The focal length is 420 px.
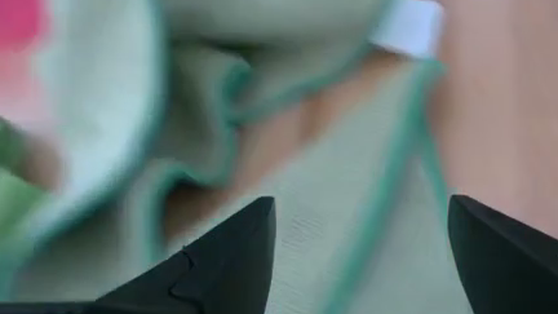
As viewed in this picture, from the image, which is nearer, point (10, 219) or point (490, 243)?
point (490, 243)

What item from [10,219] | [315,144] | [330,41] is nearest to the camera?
[315,144]

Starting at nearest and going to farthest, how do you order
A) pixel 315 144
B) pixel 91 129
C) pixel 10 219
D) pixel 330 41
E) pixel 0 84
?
1. pixel 315 144
2. pixel 330 41
3. pixel 91 129
4. pixel 10 219
5. pixel 0 84

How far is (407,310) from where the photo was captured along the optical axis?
0.419ft

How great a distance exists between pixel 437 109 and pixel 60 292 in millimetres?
187

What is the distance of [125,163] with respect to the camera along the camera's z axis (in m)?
0.19

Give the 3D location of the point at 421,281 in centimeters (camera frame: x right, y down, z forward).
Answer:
(4.6, 4.0, 13.2)

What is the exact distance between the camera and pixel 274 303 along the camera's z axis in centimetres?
14.3

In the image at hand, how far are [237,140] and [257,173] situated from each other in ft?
0.08

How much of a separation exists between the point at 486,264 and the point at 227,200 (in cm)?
12.8

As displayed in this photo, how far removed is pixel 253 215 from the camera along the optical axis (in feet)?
0.31

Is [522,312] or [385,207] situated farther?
[385,207]

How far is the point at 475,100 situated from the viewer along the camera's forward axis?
16.2 cm

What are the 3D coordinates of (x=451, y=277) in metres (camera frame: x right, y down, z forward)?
(0.055, 0.039, 0.129)

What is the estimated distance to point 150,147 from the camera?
0.657ft

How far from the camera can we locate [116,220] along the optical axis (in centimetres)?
19.5

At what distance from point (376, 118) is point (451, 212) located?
2.70 inches

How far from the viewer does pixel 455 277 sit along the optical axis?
0.422 ft

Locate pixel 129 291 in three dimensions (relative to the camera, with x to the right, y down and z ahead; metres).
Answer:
(-0.021, 0.019, 0.064)

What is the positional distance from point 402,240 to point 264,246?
70 millimetres

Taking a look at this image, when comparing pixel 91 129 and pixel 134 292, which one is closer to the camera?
pixel 134 292

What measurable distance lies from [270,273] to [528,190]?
99mm

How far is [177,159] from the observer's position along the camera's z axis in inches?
8.02
